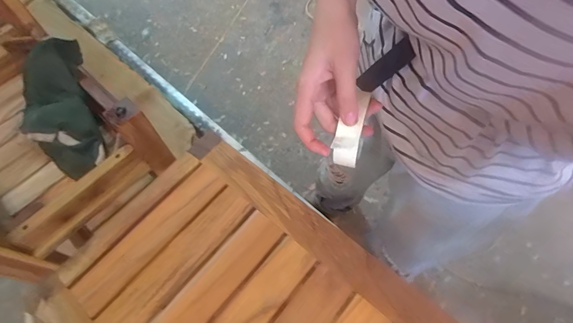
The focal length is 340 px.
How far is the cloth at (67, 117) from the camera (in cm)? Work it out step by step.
Endpoints: (40, 41), (77, 180)
Actual size ~ 25.4 cm
Size in pixels = sqrt((77 - 40)**2 + (180 - 41)**2) = 144 px
Depth = focal length * actual size / size in pixels = 340 * 25.4 / 144 = 60.0 cm
